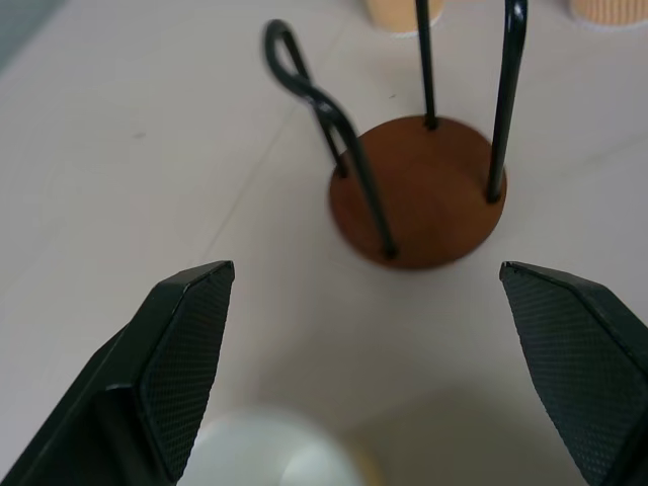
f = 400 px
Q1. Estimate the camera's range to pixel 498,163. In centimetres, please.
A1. 20.1 cm

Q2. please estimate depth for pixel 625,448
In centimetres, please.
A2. 6.2 cm

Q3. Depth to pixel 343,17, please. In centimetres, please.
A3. 33.8 cm

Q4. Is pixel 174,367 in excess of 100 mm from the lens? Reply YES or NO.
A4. NO

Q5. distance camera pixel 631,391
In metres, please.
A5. 0.061 m

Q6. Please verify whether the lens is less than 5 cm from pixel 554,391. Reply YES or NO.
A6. NO

